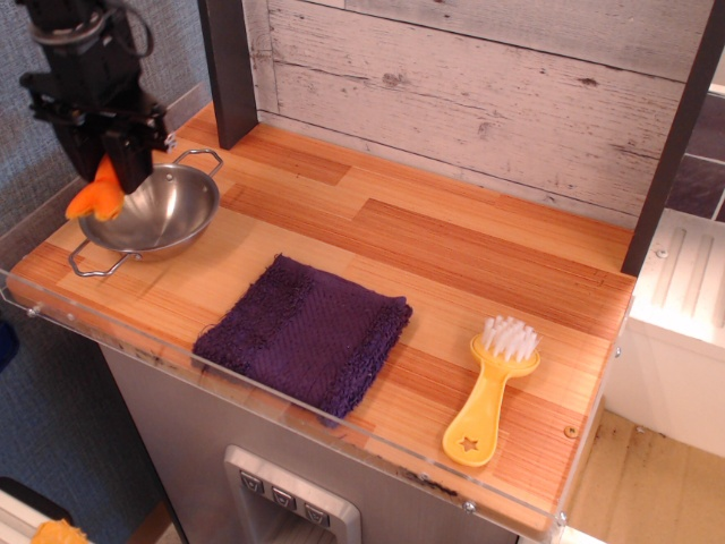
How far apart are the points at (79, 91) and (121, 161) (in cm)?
4.7
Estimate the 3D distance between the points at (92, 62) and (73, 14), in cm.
2.9
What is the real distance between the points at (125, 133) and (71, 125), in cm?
4.2
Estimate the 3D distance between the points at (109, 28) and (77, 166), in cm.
9.7
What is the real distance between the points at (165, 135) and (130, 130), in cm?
2.2
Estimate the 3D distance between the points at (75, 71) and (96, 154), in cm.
7.6
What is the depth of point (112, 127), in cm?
41.4
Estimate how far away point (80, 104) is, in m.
0.405
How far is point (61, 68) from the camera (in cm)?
39.1
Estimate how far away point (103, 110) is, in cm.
40.4
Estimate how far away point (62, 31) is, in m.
0.372
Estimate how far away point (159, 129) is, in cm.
40.9
